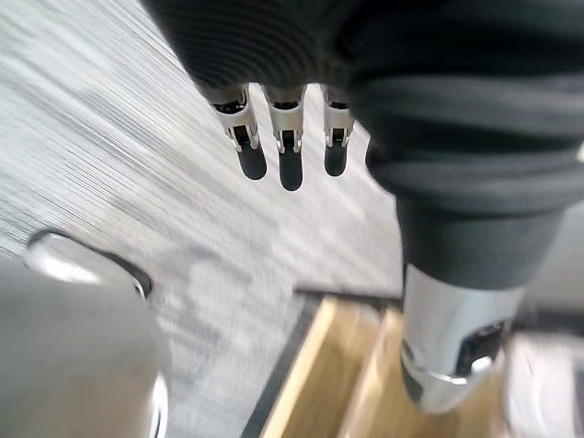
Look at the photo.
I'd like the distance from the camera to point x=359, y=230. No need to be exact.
Maybe 826 mm.

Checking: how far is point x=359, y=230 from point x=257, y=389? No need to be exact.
It comes to 496 mm.

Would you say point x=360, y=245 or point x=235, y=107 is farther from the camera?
I'd go with point x=360, y=245.

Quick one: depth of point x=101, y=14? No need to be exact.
550 mm from the camera.

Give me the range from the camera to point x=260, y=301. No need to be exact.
It's roughly 636 mm from the lens.

